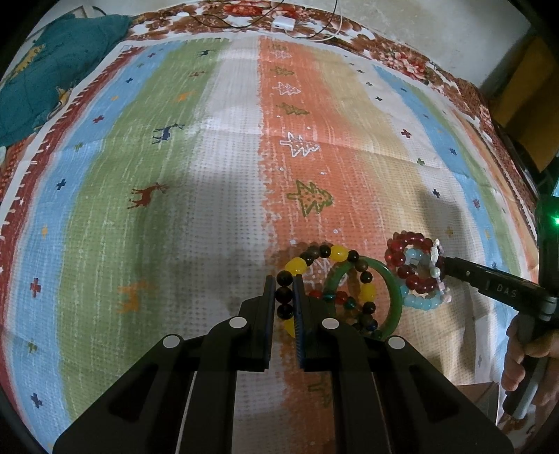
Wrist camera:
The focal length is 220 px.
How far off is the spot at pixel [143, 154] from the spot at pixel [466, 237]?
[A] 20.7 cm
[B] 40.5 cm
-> [B] 40.5 cm
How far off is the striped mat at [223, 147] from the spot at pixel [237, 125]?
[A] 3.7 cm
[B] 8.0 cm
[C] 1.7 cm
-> [A] 3.7 cm
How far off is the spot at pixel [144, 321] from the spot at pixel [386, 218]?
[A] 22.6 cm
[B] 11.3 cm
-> [A] 22.6 cm
